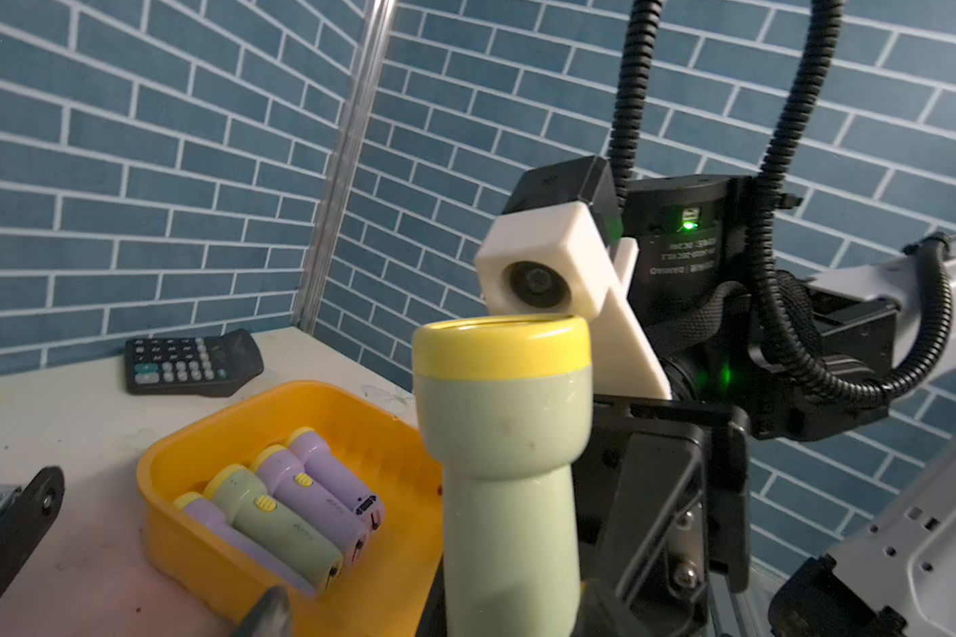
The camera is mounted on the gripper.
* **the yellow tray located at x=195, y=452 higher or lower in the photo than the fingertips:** higher
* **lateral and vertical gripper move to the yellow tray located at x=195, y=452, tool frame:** 0.192 m to the left, 0.158 m down
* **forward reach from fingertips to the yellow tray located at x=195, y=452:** 0.223 m
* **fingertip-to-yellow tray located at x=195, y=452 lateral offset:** 0.192 m to the left
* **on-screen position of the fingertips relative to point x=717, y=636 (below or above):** above
